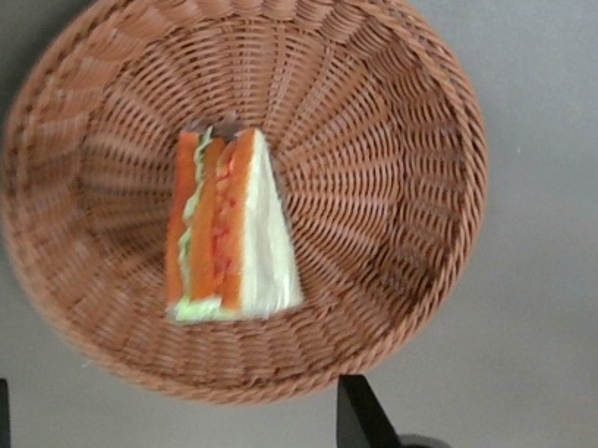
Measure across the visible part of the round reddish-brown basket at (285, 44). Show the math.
Real span ≈ 28.7 cm
Edge pixels: (0, 177), (485, 177)
Apparent span = 485 − 0 = 485 px
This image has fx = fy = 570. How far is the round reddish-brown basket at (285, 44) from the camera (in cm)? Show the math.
Depth = focal length × real span ÷ apparent span = 570 × 28.7 ÷ 485 = 33.7 cm
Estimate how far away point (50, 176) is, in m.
0.34
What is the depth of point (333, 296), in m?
0.42
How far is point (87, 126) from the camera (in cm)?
35.6
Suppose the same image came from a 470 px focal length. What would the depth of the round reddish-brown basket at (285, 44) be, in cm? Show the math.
Depth = focal length × real span ÷ apparent span = 470 × 28.7 ÷ 485 = 27.8 cm
